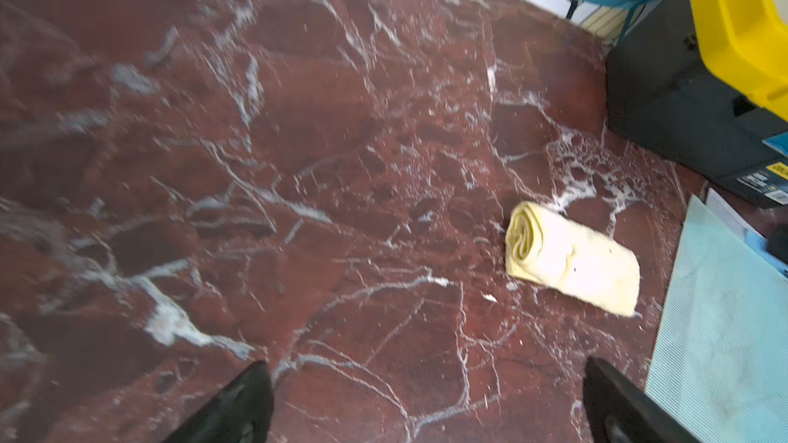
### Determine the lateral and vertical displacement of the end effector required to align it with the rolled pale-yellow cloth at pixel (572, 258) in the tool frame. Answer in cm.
13.9 cm right, 10.2 cm down

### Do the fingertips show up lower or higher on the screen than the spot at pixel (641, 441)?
higher

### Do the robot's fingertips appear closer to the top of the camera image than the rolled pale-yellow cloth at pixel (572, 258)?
no

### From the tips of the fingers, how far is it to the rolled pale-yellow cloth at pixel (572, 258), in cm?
25.1 cm

